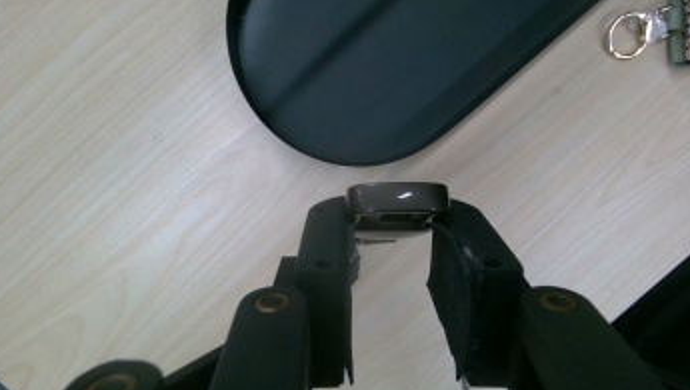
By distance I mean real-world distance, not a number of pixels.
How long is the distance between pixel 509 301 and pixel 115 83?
27.8cm

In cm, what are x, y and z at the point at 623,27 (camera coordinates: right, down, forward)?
(18.1, -11.0, 28.2)

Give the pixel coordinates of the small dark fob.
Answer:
(397, 201)

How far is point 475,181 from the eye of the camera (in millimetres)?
287

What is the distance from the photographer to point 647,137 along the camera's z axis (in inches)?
11.36

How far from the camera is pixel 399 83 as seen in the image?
0.280 metres

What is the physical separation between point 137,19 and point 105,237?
0.457 feet

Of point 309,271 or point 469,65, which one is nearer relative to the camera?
point 309,271

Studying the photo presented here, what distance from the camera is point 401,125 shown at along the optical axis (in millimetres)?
282

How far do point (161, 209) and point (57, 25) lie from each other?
12.8cm

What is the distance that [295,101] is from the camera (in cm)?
27.8

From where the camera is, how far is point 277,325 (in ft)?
0.216

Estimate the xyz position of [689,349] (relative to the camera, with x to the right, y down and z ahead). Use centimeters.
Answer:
(28.0, 12.5, 34.4)

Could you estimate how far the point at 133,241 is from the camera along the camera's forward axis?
0.927 feet

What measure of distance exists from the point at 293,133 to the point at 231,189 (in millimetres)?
54

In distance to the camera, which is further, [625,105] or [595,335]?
[625,105]

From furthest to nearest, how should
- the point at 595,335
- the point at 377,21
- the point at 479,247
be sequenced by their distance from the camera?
the point at 377,21
the point at 479,247
the point at 595,335

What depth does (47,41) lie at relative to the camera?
271mm
